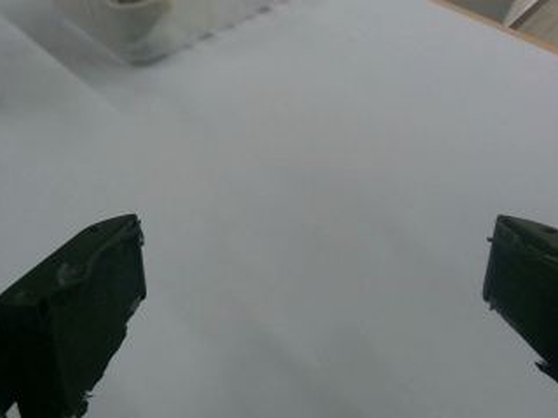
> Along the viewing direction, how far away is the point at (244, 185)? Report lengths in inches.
Its depth is about 9.2in.
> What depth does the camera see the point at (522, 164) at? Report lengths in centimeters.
Around 25.2cm.
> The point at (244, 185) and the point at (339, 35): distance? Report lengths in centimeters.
Roughly 19.6cm.
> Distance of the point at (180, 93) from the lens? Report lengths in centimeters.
I'd say 28.4cm.
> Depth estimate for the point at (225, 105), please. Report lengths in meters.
The depth is 0.278m.
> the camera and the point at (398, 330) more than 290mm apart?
No
